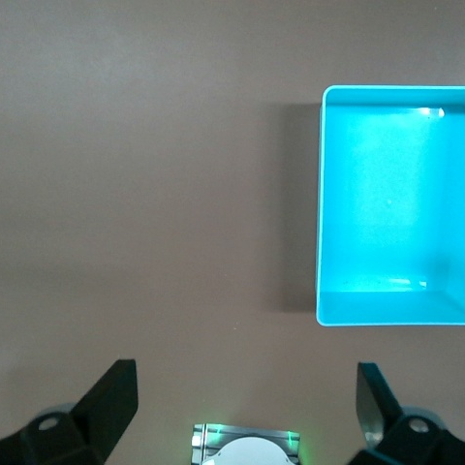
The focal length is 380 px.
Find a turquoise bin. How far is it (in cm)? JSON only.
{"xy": [414, 157], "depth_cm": 57.6}
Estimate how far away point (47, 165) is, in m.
0.58
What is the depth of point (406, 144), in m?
0.57
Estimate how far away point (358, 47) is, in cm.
54.0
